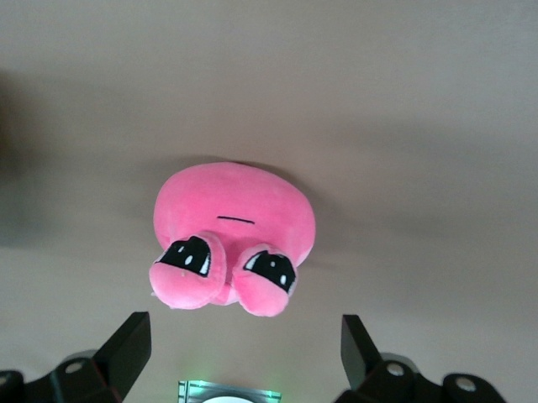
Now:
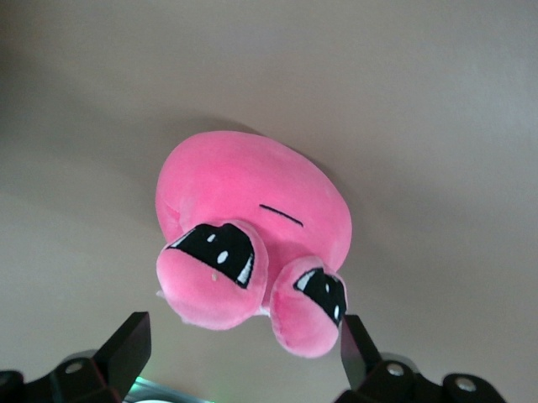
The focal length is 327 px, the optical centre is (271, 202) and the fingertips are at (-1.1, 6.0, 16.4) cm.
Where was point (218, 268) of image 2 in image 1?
[186, 267]
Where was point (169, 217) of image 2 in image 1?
[165, 242]
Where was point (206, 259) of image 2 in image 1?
[177, 264]
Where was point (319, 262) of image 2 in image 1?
[264, 247]
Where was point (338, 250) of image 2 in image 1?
[296, 234]
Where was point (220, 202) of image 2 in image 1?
[190, 222]
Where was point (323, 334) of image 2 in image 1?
[271, 297]
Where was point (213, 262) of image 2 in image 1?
[181, 264]
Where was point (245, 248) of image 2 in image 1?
[204, 249]
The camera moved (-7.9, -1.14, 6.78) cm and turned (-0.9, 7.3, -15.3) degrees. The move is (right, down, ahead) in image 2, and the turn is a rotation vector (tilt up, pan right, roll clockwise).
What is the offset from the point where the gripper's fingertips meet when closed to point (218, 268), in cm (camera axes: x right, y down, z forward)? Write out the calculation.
Same point in image 1: (186, 267)
Lens distortion: small
Corrected for the turn = (186, 267) rotated by (0.9, -7.3, 15.3) degrees = (126, 233)
Disparity in x = 126 − 218 = -92 px
Pixels from centre = 126 − 271 = -145 px
Depth = (focal length × move right − pixels from centre × move ahead) / disparity = (327 × (-7.9) − (-145) × 6.78) / (-92) = (-2583.3 − (-983.1)) / (-92) = -1600.2 / (-92) = 17.4 cm
Right of the camera = (x − centre x) × depth / focal length = (218 − 271) × 17.4 / 327 = -2.8 cm
Down from the camera = (y − centre y) × depth / focal length = (268 − 202) × 17.4 / 327 = 3.5 cm
Offset = (right, down, depth) − fingertips = (-2.8, 3.5, 17.4) − (-1.1, 6.0, 16.4) = (-1.7, -2.5, 1.0) cm
Between the fingers? no
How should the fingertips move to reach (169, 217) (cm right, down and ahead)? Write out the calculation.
Same point in image 1: (165, 242)
Lens distortion: small
Corrected for the turn = (165, 242) rotated by (0.9, -7.3, 15.3) degrees = (111, 202)
Disparity in x = 111 − 169 = -58 px
Pixels from centre = 111 − 271 = -160 px
Depth = (focal length × move right − pixels from centre × move ahead) / disparity = (327 × (-7.9) − (-160) × 6.78) / (-58) = (-2583.3 − (-1084.8)) / (-58) = -1498.5 / (-58) = 25.8 cm
Right of the camera = (x − centre x) × depth / focal length = (169 − 271) × 25.8 / 327 = -8.0 cm
Down from the camera = (y − centre y) × depth / focal length = (217 − 202) × 25.8 / 327 = 1.2 cm
Offset = (right, down, depth) − fingertips = (-8.0, 1.2, 25.8) − (-1.1, 6.0, 16.4) = (-6.9, -4.8, 9.4) cm
Between the fingers? no
